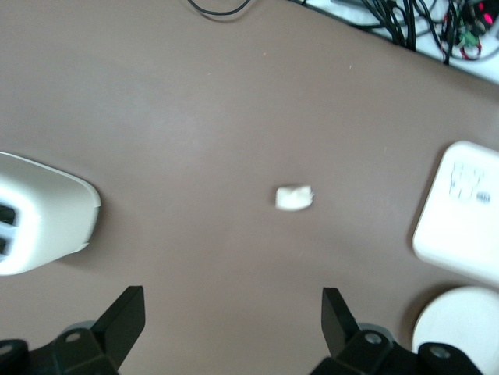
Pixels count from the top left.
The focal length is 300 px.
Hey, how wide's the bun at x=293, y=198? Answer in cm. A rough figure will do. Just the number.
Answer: 4
